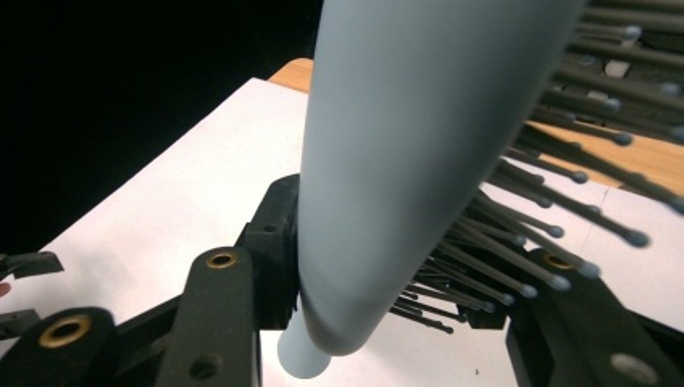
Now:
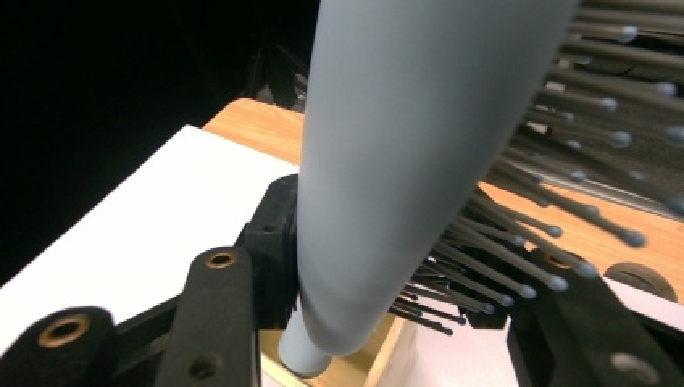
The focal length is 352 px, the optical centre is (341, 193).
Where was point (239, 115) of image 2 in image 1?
[297, 72]
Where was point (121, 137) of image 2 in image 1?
[191, 107]
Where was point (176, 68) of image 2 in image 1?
[240, 47]
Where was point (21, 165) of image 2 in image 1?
[113, 125]
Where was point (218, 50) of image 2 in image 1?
[277, 32]
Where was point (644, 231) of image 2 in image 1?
[662, 157]
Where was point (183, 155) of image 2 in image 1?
[250, 100]
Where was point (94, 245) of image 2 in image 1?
[180, 165]
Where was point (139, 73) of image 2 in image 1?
[209, 50]
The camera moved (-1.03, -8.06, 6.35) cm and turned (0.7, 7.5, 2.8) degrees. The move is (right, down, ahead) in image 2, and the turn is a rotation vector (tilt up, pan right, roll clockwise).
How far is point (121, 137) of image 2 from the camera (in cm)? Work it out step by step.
Match in image 1: (191, 107)
Lens distortion: small
Corrected for the turn = (191, 107) rotated by (-0.7, -7.5, -2.8) degrees = (129, 115)
Disparity in y = 115 − 137 = -22 px
Pixels from centre = 115 − 193 = -78 px
Depth = (focal length × move down − pixels from centre × move ahead) / disparity = (352 × (-8.06) − (-78) × 6.35) / (-22) = (-2837.12 − (-495.3)) / (-22) = -2341.82 / (-22) = 106.4 cm
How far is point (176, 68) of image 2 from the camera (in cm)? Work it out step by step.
Match in image 1: (240, 47)
Lens distortion: small
Corrected for the turn = (240, 47) rotated by (-0.7, -7.5, -2.8) degrees = (181, 51)
Disparity in y = 51 − 68 = -17 px
Pixels from centre = 51 − 193 = -142 px
Depth = (focal length × move down − pixels from centre × move ahead) / disparity = (352 × (-8.06) − (-142) × 6.35) / (-17) = (-2837.12 − (-901.7)) / (-17) = -1935.42 / (-17) = 113.8 cm
